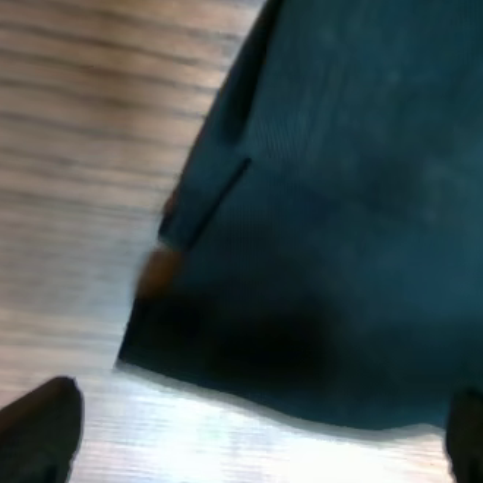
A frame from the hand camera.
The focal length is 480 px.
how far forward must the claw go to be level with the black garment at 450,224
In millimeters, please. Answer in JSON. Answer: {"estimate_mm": 55}
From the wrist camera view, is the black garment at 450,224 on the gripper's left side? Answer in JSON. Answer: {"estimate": false}
